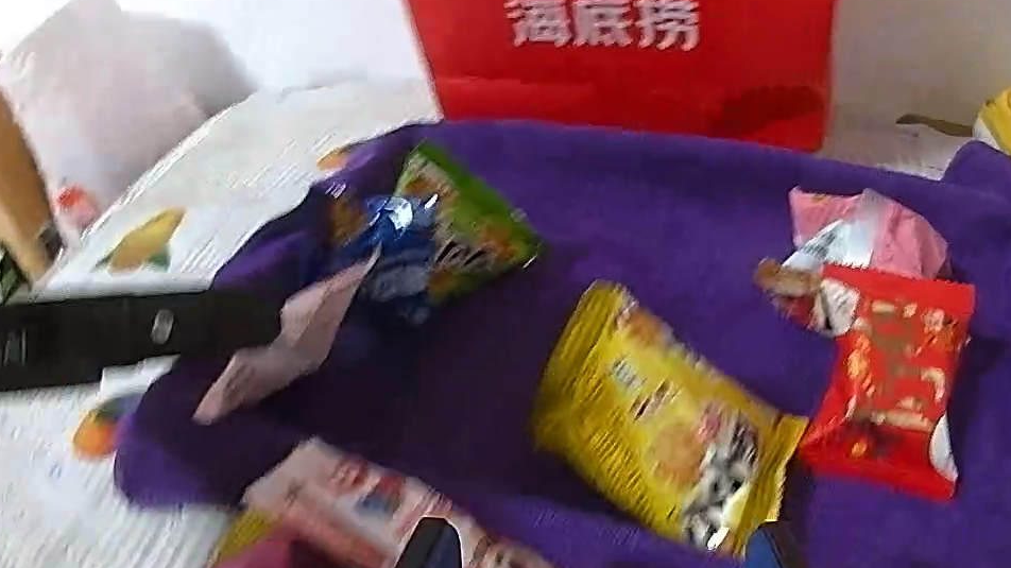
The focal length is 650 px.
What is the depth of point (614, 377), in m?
0.175
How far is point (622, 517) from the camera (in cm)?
19.9
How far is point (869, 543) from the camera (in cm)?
18.7
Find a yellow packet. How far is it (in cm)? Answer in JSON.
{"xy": [663, 418], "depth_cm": 17.1}
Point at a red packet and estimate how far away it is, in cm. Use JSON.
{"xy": [890, 376], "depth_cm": 19.3}
